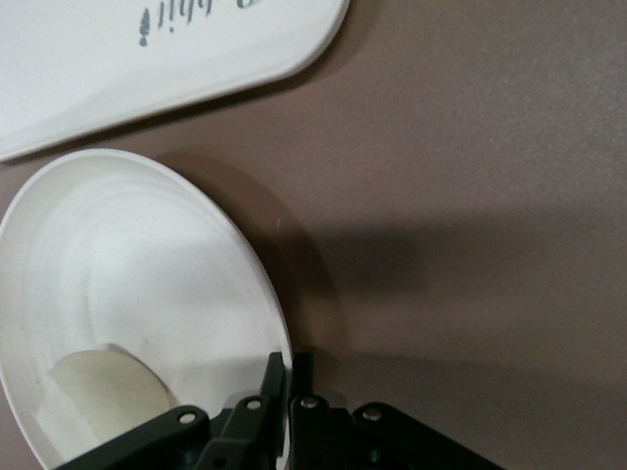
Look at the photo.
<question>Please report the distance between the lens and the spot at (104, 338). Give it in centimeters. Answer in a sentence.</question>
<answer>Relative to the camera, the spot at (104, 338) sits at a depth of 22.1 centimeters.</answer>
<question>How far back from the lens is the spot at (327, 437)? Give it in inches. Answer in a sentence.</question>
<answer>The camera is separated from the spot at (327, 437) by 3.7 inches.</answer>
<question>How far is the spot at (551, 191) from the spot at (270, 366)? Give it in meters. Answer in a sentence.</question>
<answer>The vector from the spot at (551, 191) to the spot at (270, 366) has a length of 0.115 meters.</answer>
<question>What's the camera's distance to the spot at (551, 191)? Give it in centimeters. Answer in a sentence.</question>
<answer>The distance from the camera to the spot at (551, 191) is 11.9 centimeters.</answer>
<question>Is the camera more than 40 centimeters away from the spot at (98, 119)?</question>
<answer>no</answer>
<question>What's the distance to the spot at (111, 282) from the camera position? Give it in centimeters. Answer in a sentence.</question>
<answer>The spot at (111, 282) sits 21.1 centimeters from the camera.</answer>
